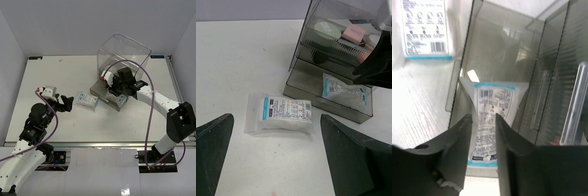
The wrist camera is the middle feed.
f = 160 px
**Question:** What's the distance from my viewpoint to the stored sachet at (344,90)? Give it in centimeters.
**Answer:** roughly 45.7 cm

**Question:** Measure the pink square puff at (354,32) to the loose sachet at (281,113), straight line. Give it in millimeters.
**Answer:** roughly 307 mm

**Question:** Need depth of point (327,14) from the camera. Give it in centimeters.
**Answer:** roughly 47.1 cm

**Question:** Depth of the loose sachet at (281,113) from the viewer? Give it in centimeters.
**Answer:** roughly 37.7 cm

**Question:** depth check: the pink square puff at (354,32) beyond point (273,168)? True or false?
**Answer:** true

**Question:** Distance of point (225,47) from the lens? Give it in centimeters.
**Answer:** roughly 50.3 cm

